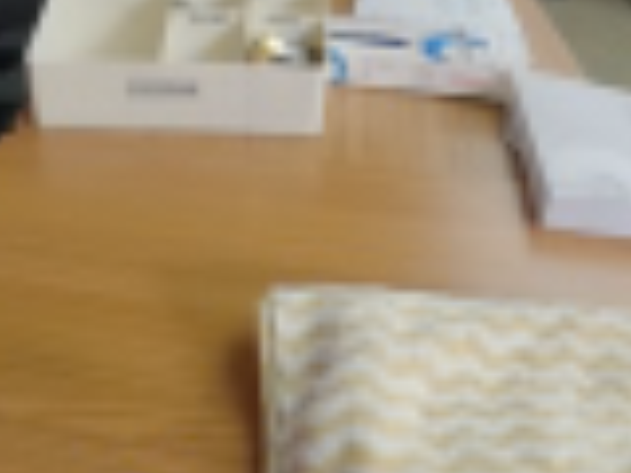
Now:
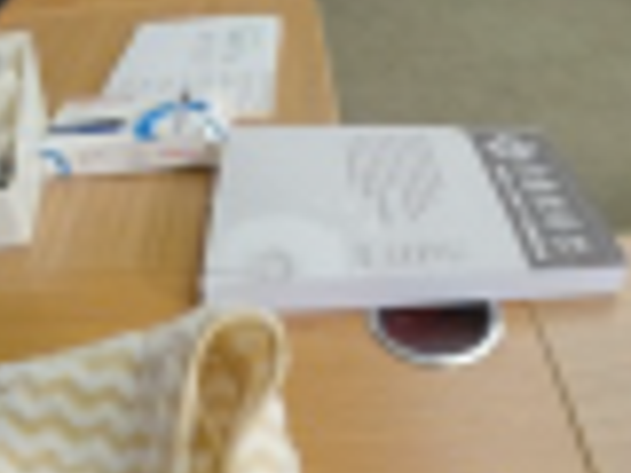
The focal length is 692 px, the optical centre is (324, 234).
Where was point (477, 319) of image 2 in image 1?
out of view
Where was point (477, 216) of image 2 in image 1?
out of view
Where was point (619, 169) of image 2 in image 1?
out of view
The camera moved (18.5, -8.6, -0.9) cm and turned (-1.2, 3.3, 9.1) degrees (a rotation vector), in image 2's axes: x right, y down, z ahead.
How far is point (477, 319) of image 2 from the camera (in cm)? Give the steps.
In image 1: out of view, so can't triangulate
Depth by eye: about 43.6 cm
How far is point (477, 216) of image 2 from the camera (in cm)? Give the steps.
In image 1: out of view, so can't triangulate
Depth by eye: about 48.8 cm
